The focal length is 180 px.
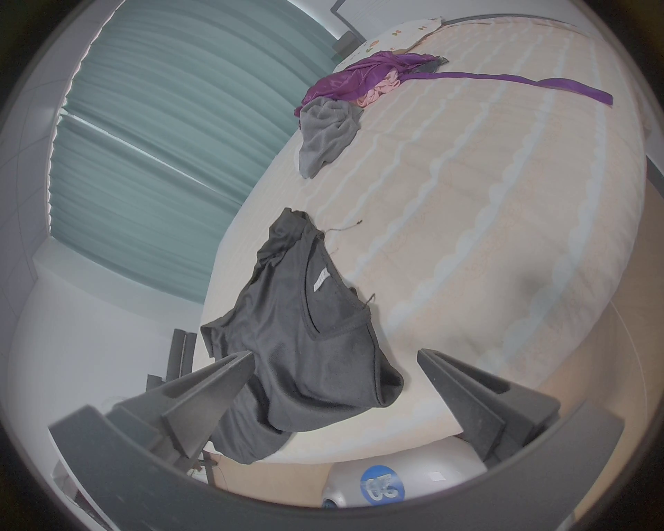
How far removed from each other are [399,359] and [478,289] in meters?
0.085

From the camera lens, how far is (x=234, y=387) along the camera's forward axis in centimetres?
6.8

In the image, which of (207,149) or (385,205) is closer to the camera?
(385,205)

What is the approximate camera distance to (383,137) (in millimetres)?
266

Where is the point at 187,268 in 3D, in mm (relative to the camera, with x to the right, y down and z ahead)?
(-1720, 26, 1789)

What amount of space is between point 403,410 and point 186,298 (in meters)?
2.885

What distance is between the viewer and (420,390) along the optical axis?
0.114 meters

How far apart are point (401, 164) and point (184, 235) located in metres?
2.099

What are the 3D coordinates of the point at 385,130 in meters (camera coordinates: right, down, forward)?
(0.100, -0.250, 0.275)

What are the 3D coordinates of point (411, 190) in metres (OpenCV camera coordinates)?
(0.094, -0.088, 0.191)

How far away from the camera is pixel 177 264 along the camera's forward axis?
67.12 inches

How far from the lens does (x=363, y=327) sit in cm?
15.8

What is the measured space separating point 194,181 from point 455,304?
1.886 metres

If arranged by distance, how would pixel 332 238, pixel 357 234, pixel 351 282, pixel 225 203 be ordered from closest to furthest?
pixel 351 282, pixel 357 234, pixel 332 238, pixel 225 203

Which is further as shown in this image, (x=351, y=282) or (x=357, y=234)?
(x=357, y=234)

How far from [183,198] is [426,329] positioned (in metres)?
1.973

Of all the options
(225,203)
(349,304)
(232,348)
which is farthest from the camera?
(225,203)

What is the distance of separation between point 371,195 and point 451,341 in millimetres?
201

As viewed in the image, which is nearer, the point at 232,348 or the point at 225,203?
the point at 232,348

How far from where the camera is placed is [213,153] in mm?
1164

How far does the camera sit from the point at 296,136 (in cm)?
89.0

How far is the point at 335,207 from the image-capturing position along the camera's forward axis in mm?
287

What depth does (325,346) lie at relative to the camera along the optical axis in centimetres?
17.9
